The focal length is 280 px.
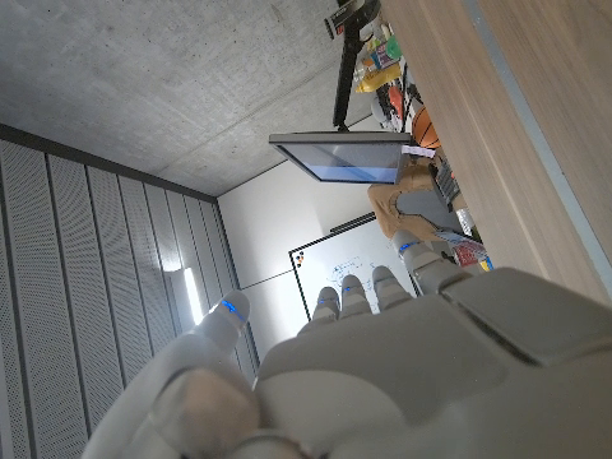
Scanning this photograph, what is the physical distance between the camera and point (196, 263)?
217.0 centimetres

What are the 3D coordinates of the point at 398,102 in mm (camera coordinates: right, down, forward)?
(457, -585, 1501)

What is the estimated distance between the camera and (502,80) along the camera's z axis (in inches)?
10.61

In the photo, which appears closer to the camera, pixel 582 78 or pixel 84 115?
pixel 582 78

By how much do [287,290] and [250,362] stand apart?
64.0 cm

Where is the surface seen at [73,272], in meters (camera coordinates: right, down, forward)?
(-1.142, 0.193, 1.289)

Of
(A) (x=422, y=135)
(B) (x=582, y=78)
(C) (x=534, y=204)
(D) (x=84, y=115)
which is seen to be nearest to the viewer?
(B) (x=582, y=78)

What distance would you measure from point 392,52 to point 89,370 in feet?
5.78

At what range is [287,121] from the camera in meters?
2.05

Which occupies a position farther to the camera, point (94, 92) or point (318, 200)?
point (318, 200)

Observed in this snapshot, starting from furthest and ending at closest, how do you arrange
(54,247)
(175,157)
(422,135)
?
(175,157), (54,247), (422,135)

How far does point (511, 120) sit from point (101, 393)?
1.68m

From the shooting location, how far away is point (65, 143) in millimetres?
1463

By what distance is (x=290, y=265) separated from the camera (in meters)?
2.46

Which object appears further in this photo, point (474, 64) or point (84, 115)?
point (84, 115)

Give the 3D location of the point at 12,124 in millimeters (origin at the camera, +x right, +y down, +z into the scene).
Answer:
(-1378, -452, 1239)

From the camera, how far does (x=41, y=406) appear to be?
1000mm

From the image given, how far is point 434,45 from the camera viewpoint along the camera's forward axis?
0.39 meters

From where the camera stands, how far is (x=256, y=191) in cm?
264.0

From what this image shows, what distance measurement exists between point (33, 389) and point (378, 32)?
1.95 m

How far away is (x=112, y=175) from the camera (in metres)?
1.70

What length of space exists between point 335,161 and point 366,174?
0.21 m

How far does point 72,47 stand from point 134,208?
91.1 centimetres
